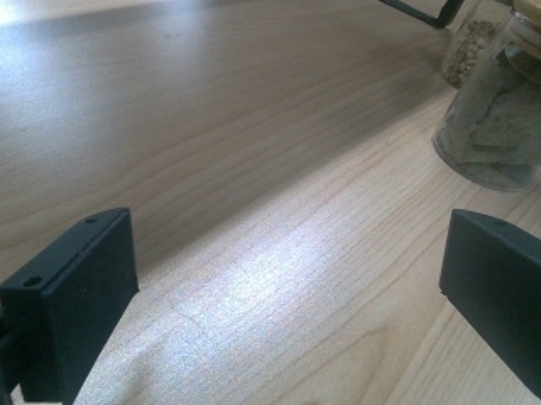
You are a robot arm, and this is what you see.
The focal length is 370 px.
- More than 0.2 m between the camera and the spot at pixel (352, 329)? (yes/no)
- No
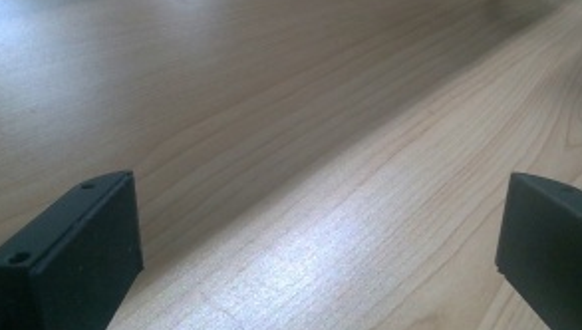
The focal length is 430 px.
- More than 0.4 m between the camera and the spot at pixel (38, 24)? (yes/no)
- No
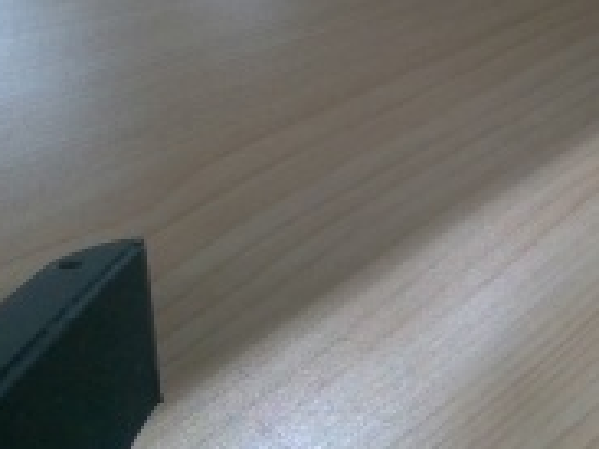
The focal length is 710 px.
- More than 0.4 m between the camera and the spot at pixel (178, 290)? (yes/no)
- No
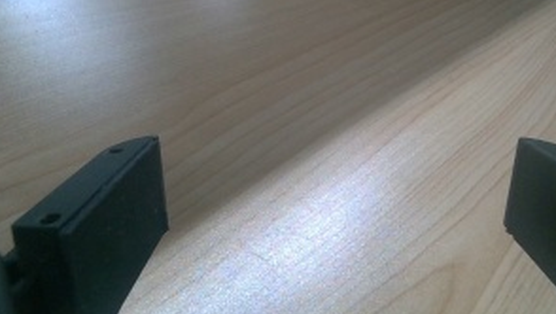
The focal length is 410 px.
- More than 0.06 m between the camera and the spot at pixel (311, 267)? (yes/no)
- Yes
